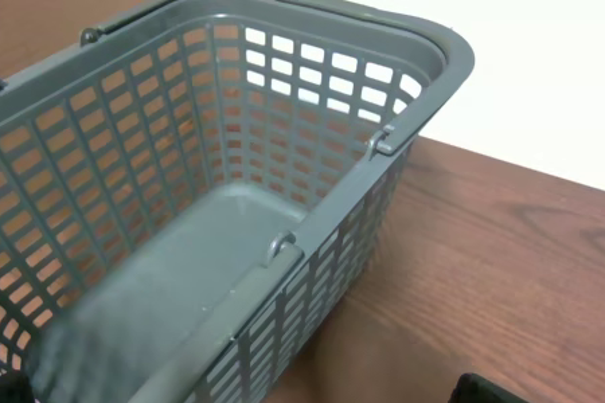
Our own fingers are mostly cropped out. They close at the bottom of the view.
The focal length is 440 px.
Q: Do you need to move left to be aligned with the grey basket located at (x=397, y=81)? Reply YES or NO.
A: NO
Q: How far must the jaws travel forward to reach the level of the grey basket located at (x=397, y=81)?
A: about 33.3 cm
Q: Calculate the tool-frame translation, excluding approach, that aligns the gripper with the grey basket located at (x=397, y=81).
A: right 13.8 cm, up 3.2 cm
